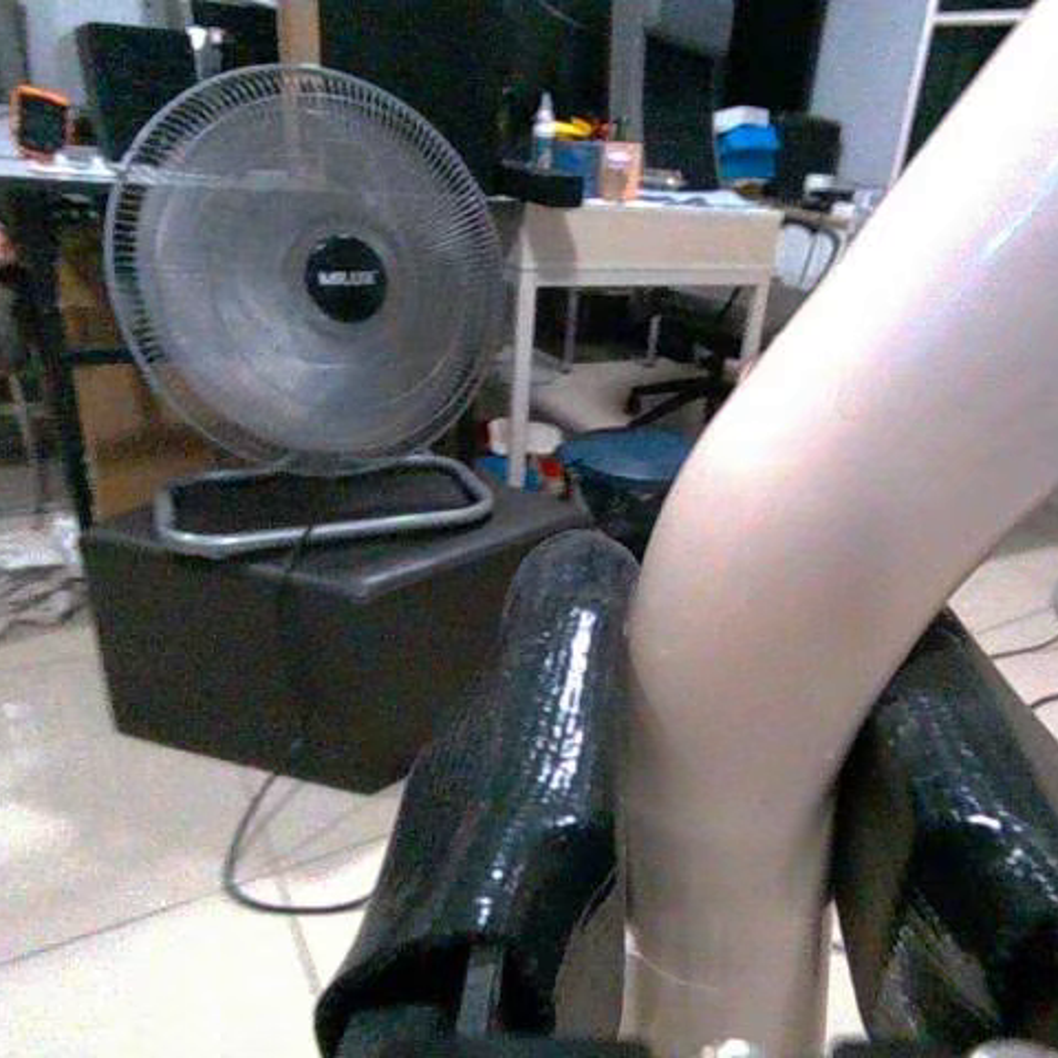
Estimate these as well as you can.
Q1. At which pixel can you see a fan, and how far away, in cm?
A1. (300, 278), 91.6 cm

